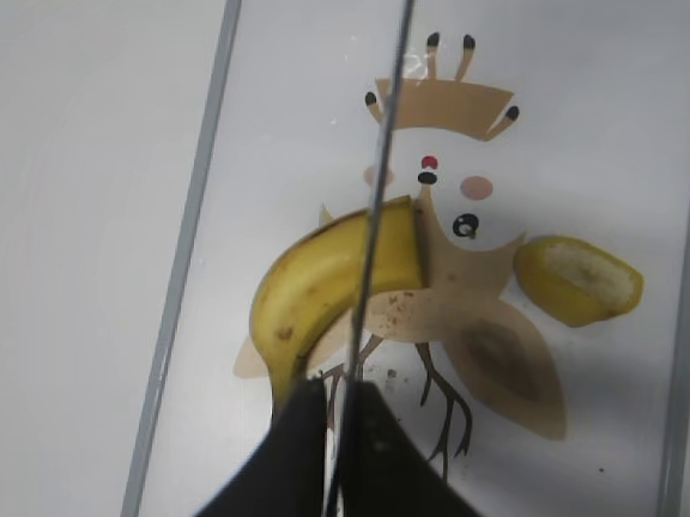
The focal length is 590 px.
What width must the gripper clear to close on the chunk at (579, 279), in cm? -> 3.3 cm
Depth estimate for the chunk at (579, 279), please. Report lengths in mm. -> 225 mm
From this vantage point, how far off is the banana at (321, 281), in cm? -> 23.4 cm
